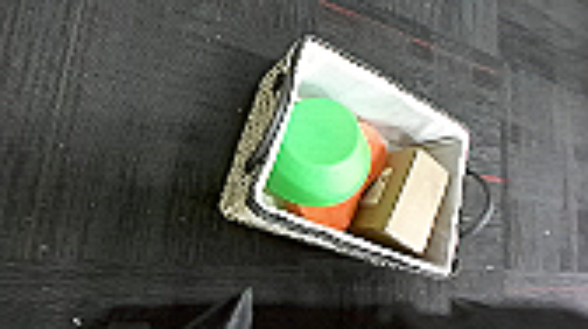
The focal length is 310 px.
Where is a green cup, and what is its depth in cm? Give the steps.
Position in the image: (320, 166)
Opposite edges: (308, 203), (342, 107)
Apparent size = sqrt((342 - 308)^2 + (203 - 107)^2) = 102 px
True size: about 16.9 cm
Depth = focal length * true size / apparent size = 310 * 16.9 / 102 = 51.4 cm
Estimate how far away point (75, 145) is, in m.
0.471
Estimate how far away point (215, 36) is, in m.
0.585
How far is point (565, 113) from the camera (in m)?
1.079
